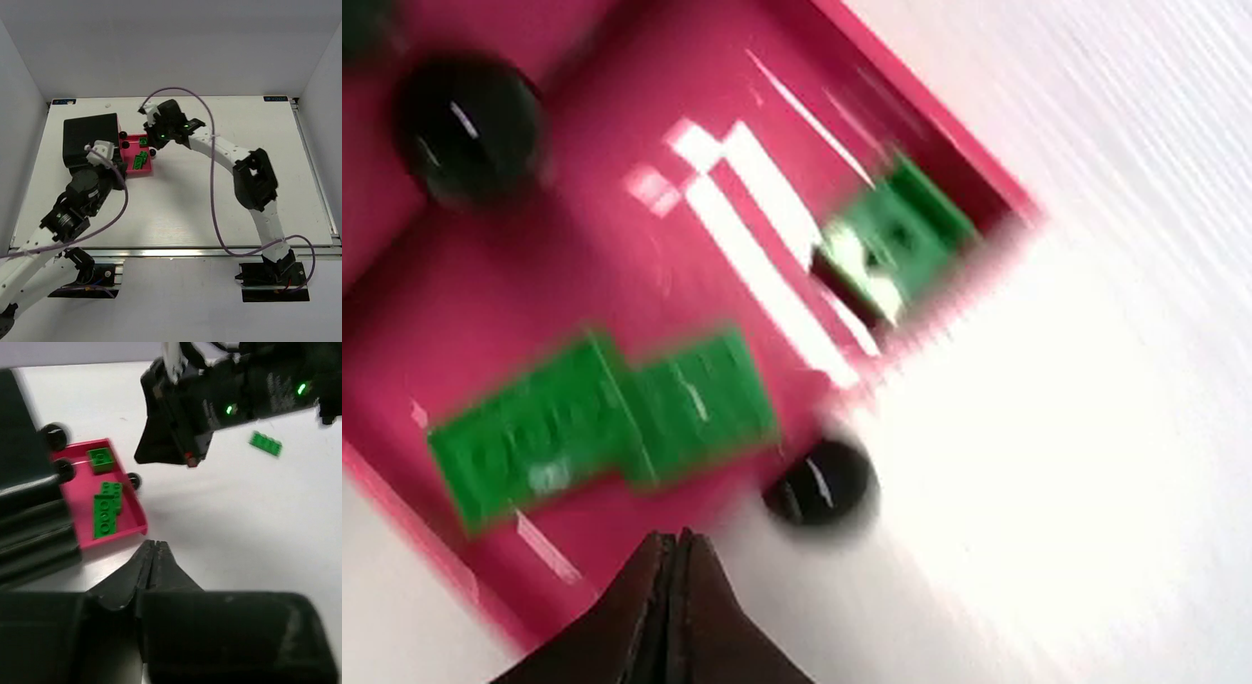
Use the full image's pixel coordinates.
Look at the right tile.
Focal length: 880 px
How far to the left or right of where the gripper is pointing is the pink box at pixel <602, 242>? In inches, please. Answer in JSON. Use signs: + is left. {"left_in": 1.0}
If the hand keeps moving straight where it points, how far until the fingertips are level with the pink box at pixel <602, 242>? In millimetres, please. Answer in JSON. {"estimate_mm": 125}
